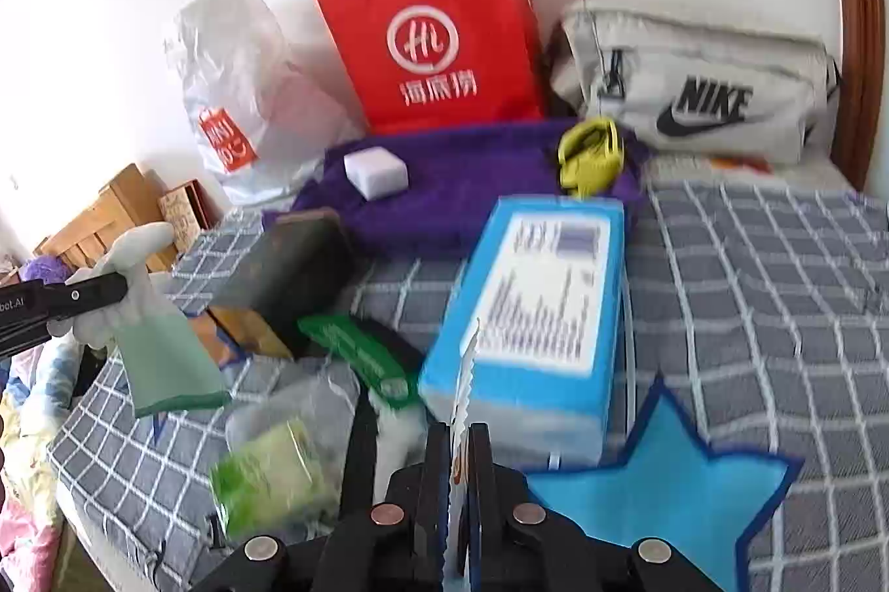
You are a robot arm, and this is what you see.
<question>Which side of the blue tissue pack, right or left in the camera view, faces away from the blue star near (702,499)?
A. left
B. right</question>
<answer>A.</answer>
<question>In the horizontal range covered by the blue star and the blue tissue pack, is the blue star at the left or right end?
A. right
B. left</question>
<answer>A.</answer>
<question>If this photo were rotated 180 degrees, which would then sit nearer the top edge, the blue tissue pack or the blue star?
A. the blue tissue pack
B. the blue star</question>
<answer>B.</answer>
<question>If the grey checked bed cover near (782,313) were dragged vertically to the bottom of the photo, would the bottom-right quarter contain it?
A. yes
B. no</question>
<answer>A.</answer>
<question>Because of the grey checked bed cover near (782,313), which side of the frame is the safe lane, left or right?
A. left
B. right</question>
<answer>A.</answer>
